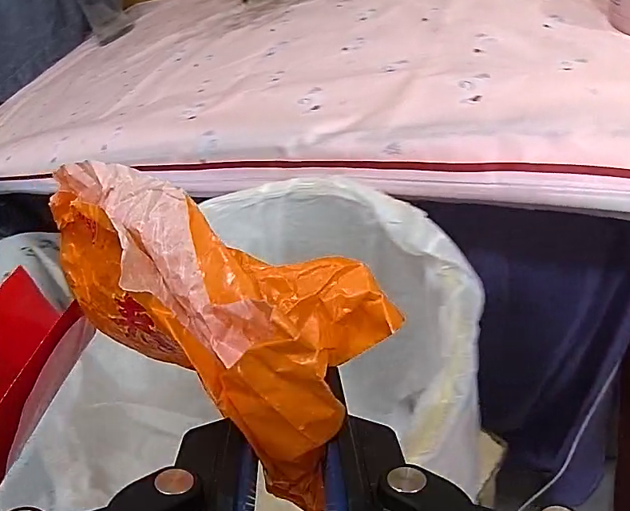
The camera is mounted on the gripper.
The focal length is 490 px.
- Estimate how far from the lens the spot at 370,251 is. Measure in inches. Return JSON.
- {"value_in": 12.7}
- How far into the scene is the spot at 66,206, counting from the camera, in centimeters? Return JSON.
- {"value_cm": 13.8}
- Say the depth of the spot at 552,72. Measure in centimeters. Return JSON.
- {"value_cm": 28.6}
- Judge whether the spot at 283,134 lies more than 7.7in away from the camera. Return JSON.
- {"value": true}
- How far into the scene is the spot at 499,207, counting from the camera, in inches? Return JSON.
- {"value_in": 10.3}
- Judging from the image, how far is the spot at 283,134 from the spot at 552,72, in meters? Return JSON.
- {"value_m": 0.190}
